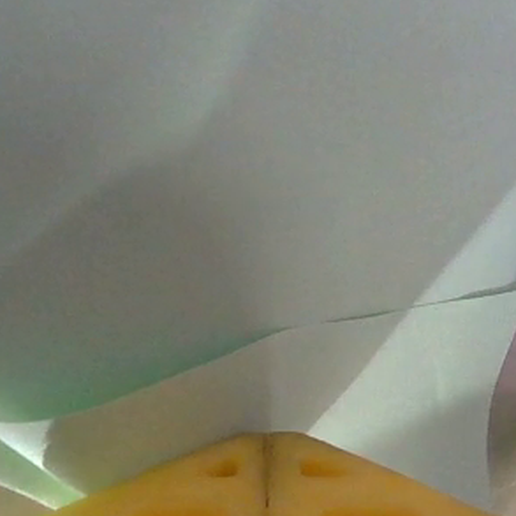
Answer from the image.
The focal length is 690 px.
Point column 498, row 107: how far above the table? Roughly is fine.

0 cm

